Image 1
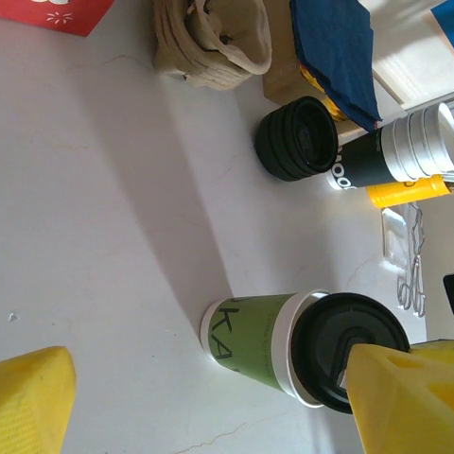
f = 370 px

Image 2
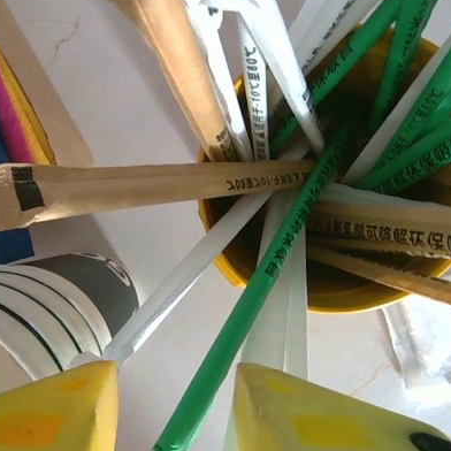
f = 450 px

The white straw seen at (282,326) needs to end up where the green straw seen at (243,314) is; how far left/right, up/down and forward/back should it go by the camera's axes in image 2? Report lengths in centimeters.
left 1.6 centimetres, up 0.8 centimetres, back 2.4 centimetres
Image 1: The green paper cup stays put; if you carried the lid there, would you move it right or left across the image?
left
